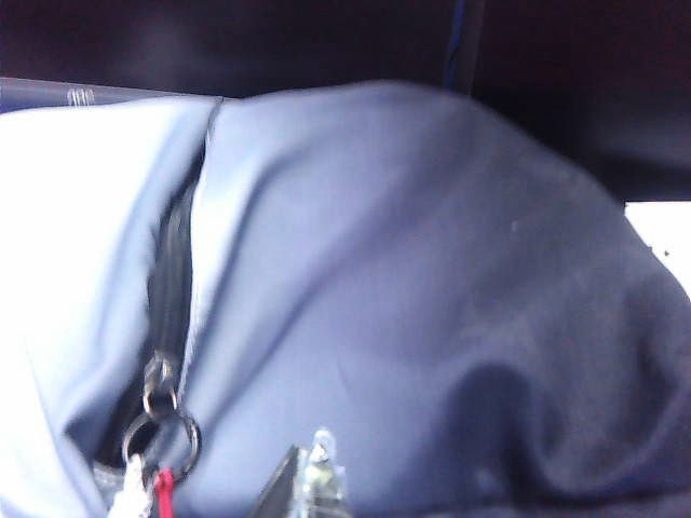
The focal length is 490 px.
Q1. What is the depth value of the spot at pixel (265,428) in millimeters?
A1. 163 millimeters

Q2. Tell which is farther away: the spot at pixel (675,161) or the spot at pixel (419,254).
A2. The spot at pixel (675,161)

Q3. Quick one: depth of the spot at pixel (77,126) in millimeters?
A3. 291 millimeters

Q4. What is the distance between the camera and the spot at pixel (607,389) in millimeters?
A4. 173 millimeters

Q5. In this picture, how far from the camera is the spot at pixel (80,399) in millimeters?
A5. 155 millimeters

